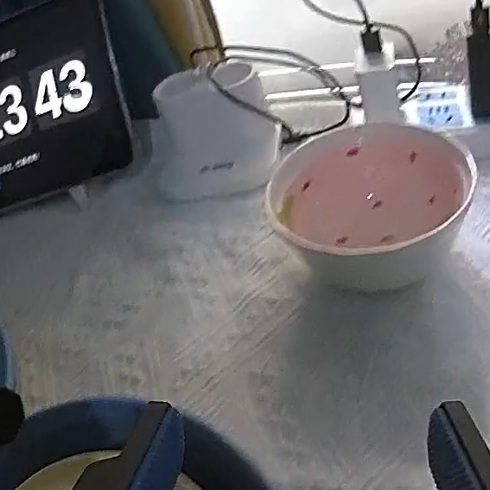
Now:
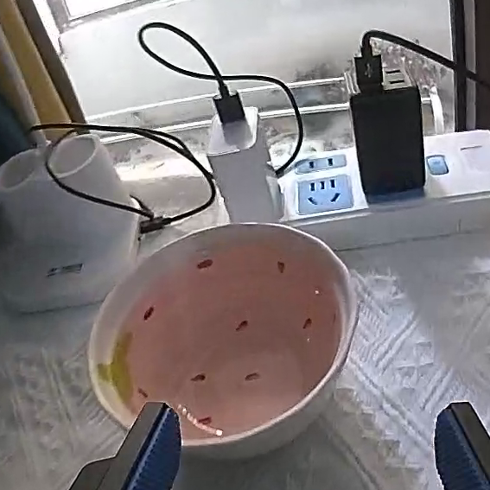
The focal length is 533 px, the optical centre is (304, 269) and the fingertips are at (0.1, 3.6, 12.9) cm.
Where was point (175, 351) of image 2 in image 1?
[326, 215]
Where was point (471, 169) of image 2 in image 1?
out of view
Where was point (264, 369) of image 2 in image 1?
[395, 235]
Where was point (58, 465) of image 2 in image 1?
[214, 308]
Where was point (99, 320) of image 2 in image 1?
[270, 186]
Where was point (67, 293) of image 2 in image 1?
[219, 185]
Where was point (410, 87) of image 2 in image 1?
out of view
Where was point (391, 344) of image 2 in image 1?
out of view
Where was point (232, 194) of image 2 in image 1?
[370, 107]
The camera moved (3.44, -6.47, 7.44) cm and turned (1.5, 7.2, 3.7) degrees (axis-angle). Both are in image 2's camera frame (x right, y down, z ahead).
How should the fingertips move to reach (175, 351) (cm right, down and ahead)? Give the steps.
Same point in image 1: (326, 215)
Lens distortion: small
With the camera's turn undone = (326, 215) rotated by (-1.5, -7.2, -3.7) degrees = (256, 230)
Shift in y = 230 − 351 = -121 px
Pixels from centre = 230 − 269 = -39 px
Depth = (focal length × move down − pixels from centre × move ahead) ÷ shift = (533 × (-6.47) − (-39) × 7.44) ÷ (-121) = (-3448.51 − (-290.16)) ÷ (-121) = -3158.35 ÷ (-121) = 26.1 cm
Right of the camera ≈ -6.5 cm
Down from the camera ≈ 4.1 cm
From the fingertips = (right, down, depth) − fingertips = (-6.5, 4.1, 26.1) − (0.1, 3.6, 12.9) = (-6.6, 0.5, 13.2) cm
Between the fingers? no
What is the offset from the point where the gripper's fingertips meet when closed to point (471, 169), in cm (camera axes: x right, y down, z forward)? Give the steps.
Same point in image 1: out of view, so can't triangulate
Depth by eye ≈ 31.1 cm
Right of the camera ≈ 10.2 cm
Down from the camera ≈ -6.1 cm
From the fingertips = (right, down, depth) − fingertips = (10.2, -6.1, 31.1) − (0.1, 3.6, 12.9) = (10.1, -9.7, 18.2) cm
Between the fingers? no
